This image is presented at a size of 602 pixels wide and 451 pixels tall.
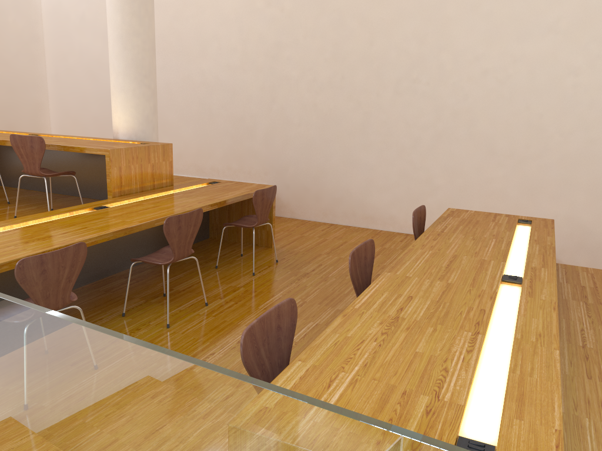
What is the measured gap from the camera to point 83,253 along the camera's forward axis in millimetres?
2550

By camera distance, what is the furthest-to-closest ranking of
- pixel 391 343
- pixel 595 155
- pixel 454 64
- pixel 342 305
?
pixel 454 64 > pixel 595 155 > pixel 342 305 > pixel 391 343

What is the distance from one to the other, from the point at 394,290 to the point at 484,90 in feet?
11.8

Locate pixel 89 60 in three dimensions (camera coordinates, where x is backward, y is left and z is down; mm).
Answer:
(-7184, 2912, -2272)

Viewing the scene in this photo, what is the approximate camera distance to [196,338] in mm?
3093

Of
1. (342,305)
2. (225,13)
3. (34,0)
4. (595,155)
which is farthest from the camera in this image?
(34,0)

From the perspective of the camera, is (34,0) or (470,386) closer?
(470,386)

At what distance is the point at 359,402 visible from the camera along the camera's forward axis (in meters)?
1.41

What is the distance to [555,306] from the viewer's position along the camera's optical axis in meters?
2.13

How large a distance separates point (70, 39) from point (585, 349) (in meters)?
7.34

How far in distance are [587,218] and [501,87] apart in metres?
1.50

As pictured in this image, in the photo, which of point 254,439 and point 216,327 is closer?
point 254,439

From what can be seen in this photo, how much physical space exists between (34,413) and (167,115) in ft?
18.5

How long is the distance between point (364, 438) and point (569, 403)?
1341 mm

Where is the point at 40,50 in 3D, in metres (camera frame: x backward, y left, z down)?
(-7.43, 3.72, -2.50)

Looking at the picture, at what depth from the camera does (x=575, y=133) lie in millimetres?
4888

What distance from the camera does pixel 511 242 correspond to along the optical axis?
10.3 feet

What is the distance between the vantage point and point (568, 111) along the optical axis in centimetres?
488

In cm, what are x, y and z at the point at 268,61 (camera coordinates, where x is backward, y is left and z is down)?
(-606, 37, -190)

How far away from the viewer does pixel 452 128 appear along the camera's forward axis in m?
5.34

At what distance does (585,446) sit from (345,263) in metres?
2.96

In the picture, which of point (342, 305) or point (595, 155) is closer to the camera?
point (342, 305)

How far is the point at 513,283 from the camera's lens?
2.44m
